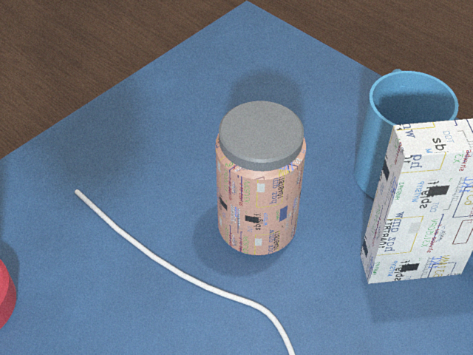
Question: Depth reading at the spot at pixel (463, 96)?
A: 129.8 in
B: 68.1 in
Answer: B

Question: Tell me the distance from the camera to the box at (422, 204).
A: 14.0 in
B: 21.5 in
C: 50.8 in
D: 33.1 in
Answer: B

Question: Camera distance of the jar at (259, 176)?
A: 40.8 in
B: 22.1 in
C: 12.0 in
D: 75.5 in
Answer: B

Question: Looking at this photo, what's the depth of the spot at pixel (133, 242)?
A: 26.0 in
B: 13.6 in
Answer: A

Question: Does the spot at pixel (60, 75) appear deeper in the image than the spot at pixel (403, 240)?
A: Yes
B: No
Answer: A

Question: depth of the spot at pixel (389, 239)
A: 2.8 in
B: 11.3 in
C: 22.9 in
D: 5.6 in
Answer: C

